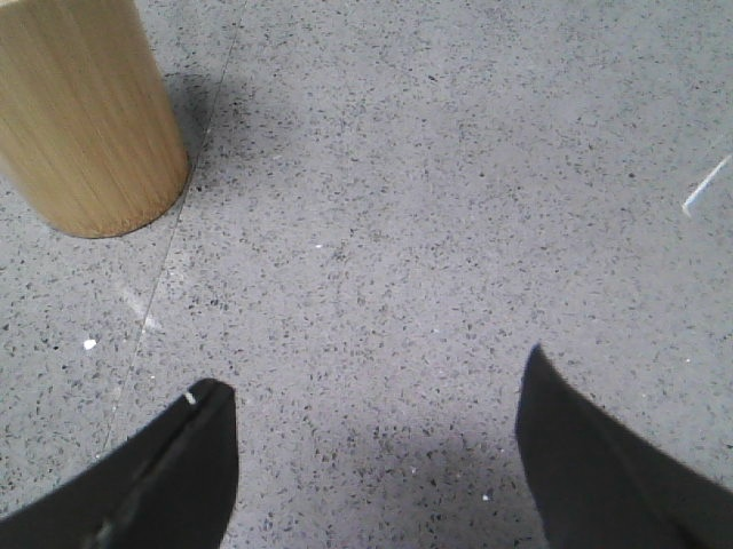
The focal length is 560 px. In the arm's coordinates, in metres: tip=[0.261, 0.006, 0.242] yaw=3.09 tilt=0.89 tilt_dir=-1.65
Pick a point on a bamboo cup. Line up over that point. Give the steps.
Bamboo cup: at (93, 151)
Spot straight below the gripper: (368, 503)
Gap right in the picture ≈ -0.111 m
Gap up in the picture ≈ 0.124 m
Picture right, in the arm's axes = (cos(yaw), sin(yaw)) = (cos(3.09), sin(3.09)) = (-0.999, 0.052)
Picture up, in the arm's axes = (-sin(yaw), cos(yaw)) = (-0.052, -0.999)
Move = gap right * picture right + gap up * picture up = -0.111 * (-0.999, 0.052) + 0.124 * (-0.052, -0.999) = (0.104, -0.130) m
New position = tip + move = (0.261, 0.006) + (0.104, -0.130) = (0.365, -0.124) m
Distance to move = sqrt(0.104^2 + (-0.130)^2) = 0.166 m
Lined up before moving (within 0.02 m)? 0.166 >= 0.02, so no
